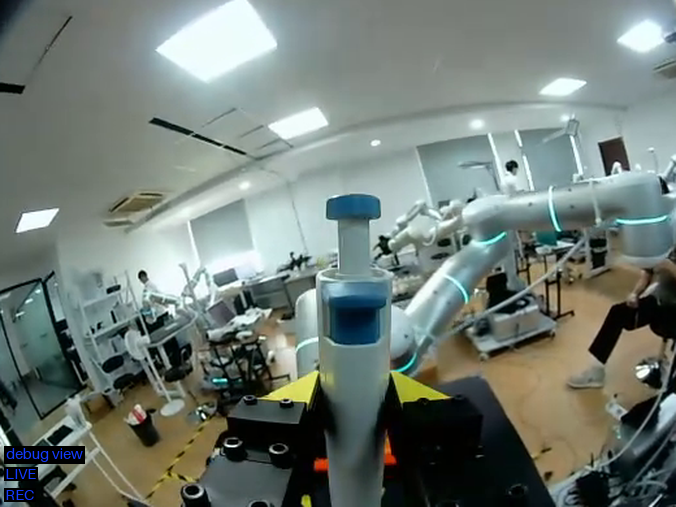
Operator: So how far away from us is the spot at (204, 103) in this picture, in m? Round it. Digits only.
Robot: 1.8
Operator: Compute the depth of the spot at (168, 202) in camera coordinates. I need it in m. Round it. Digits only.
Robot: 4.0
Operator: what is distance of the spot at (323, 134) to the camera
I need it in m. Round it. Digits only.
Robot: 3.6
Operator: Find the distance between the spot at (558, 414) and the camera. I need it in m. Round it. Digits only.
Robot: 1.0
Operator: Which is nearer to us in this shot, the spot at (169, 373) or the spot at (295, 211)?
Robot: spot at (169, 373)
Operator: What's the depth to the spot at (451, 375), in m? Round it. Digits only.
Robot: 1.9
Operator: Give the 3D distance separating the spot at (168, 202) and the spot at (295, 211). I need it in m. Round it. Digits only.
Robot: 2.6
